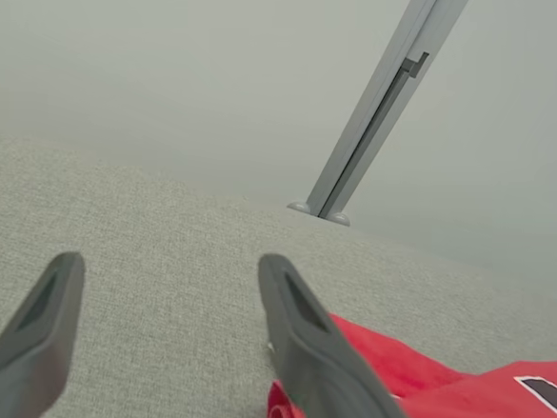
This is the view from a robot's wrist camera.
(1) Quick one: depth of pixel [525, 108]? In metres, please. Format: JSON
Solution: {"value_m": 0.741}
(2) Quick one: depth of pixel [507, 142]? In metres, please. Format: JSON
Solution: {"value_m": 0.766}
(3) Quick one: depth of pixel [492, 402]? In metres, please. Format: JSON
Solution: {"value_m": 0.241}
